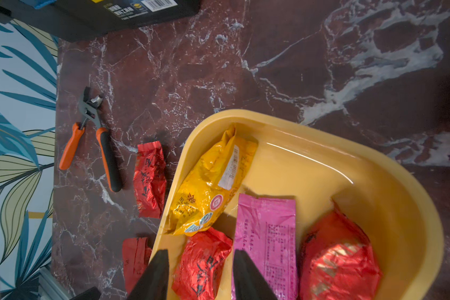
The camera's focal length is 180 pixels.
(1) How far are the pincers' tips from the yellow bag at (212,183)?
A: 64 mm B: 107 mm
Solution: A
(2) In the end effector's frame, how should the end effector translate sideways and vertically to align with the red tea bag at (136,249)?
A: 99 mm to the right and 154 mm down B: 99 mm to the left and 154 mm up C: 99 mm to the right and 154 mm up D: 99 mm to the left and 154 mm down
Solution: D
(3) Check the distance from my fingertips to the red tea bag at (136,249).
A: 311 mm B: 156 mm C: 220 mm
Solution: C
